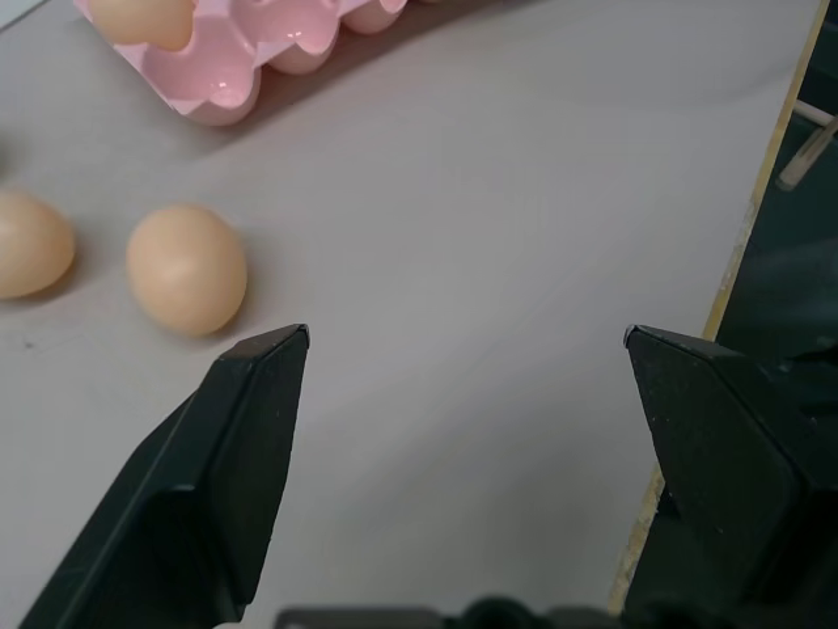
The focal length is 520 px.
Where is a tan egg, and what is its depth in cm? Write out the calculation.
Position in the image: (161, 22)
Endpoints: (96, 25), (191, 25)
Apparent size = 191 - 96 = 95 px
Physical size ~ 4.0 cm
Depth = focal length * physical size / apparent size = 520 * 4.0 / 95 = 21.9 cm
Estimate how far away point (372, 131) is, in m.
0.23
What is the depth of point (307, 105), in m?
0.24
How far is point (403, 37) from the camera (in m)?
0.27
